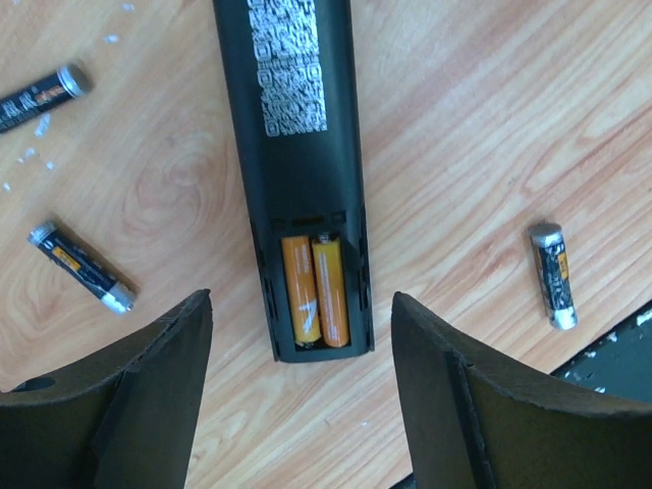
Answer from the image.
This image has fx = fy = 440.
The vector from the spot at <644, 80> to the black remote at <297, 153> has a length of 11.8 cm.
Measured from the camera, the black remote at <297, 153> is 13.6 cm away.
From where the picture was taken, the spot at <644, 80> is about 15.1 cm away.
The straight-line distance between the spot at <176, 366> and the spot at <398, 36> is 11.8 cm.
